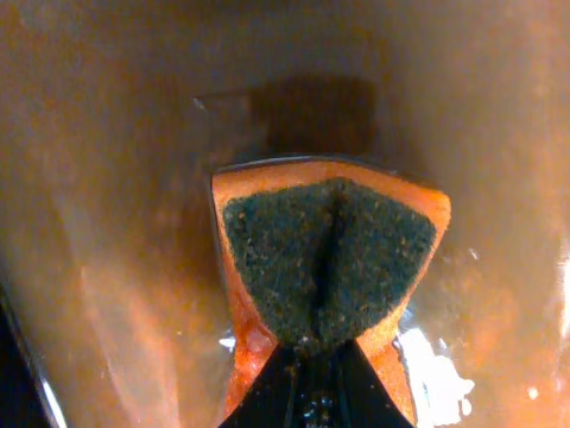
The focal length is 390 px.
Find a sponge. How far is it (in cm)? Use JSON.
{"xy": [330, 244], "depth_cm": 8.0}
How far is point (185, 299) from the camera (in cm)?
10.9
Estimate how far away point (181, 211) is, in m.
0.103
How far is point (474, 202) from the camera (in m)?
0.105
